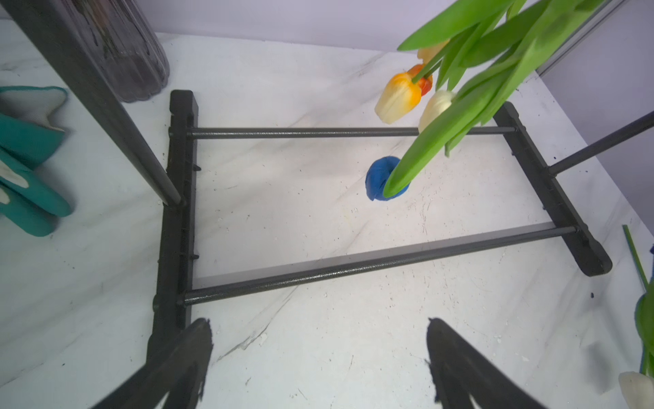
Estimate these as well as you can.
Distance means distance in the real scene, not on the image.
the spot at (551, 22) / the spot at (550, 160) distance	47.5 cm.
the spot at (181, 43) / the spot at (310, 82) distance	21.2 cm.
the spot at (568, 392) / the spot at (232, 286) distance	41.5 cm.
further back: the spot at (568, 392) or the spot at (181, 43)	The spot at (181, 43).
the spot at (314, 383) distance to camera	22.8 cm.
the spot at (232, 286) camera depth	23.3 cm.
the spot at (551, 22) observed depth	11.4 cm.
